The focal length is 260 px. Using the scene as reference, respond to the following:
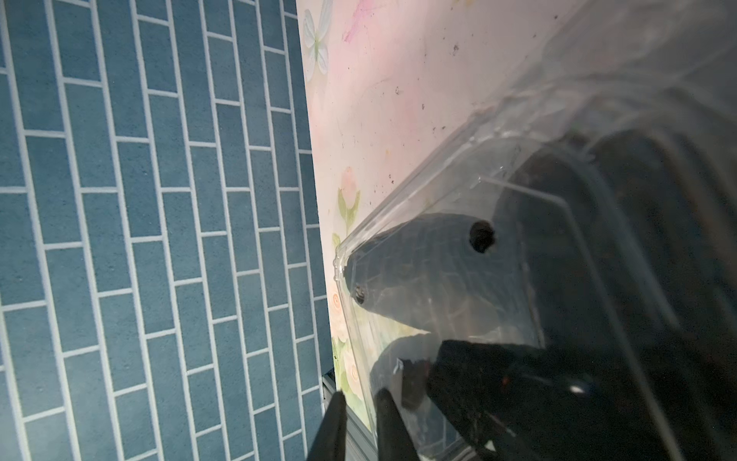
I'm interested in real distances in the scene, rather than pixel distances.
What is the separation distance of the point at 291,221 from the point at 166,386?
11.50 inches

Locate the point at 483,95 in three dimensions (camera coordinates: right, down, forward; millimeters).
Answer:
(66, -71, 155)

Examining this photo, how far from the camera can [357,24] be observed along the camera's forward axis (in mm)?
260

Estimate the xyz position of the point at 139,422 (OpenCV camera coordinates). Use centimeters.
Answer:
(-31.4, 24.6, 32.8)

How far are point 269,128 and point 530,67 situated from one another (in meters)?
0.42

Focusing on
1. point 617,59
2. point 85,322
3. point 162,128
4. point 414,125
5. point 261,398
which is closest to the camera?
point 617,59

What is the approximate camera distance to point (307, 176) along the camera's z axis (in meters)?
0.49

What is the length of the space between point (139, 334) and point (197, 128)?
0.29 meters

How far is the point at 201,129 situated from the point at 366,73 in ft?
0.99

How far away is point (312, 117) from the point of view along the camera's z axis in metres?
0.39

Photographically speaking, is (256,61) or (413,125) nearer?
(413,125)

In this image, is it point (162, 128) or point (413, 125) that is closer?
point (413, 125)

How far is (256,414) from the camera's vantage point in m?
0.40

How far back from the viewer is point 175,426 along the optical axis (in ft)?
1.14

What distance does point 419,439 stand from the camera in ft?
0.34

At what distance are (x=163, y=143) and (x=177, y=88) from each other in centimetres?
8.3

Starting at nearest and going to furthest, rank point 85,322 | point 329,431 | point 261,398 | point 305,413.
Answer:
point 329,431
point 85,322
point 261,398
point 305,413

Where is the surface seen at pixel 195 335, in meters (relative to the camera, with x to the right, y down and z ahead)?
(-0.262, 0.148, 0.373)

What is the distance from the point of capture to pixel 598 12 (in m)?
0.11

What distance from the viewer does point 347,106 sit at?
0.29 m

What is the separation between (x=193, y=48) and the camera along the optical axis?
1.354 ft

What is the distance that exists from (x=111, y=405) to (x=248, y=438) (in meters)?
0.19
